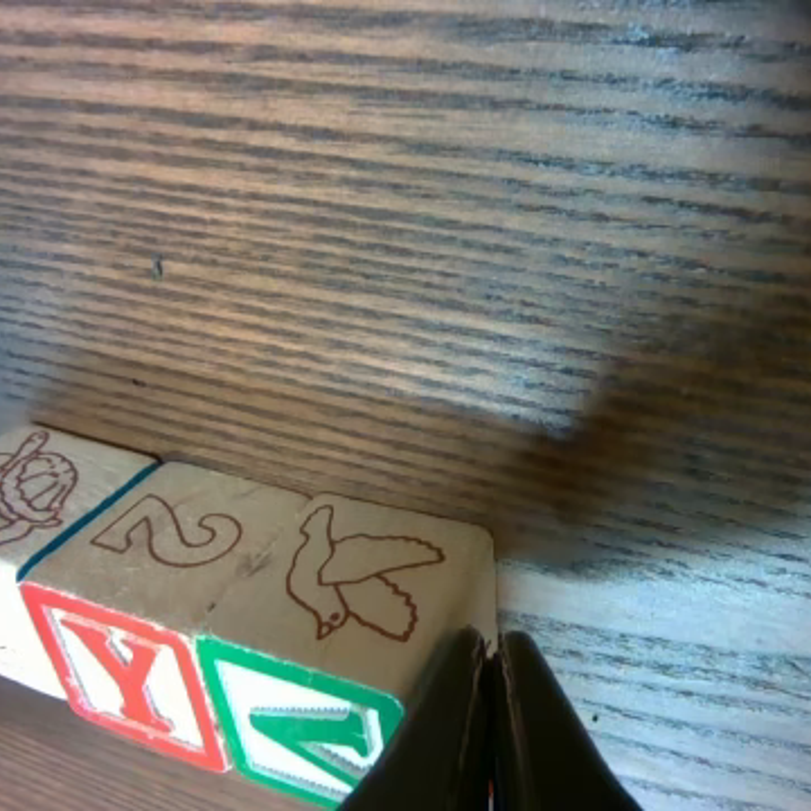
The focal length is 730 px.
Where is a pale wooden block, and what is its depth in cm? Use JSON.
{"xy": [325, 629], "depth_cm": 9.0}
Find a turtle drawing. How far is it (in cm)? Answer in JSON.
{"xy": [30, 483], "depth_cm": 11.6}
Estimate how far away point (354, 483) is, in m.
0.11
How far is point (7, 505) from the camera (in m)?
0.11
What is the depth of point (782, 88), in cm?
6.6
